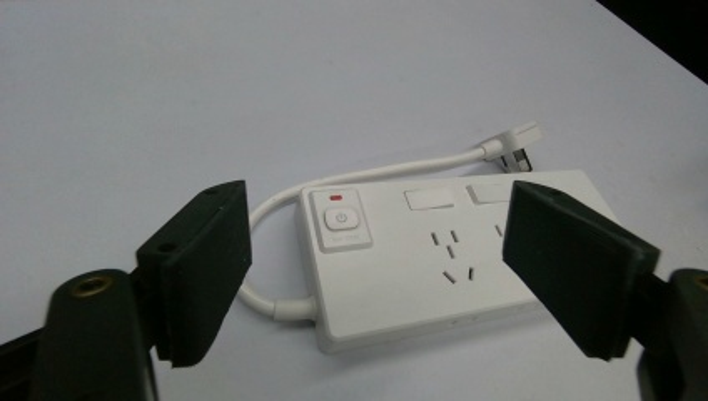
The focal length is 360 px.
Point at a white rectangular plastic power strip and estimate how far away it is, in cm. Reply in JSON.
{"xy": [409, 274], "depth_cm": 18.9}
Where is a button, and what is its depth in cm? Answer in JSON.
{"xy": [339, 216], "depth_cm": 19.6}
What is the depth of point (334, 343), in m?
0.17
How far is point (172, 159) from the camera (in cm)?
22.5
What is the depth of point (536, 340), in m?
0.21
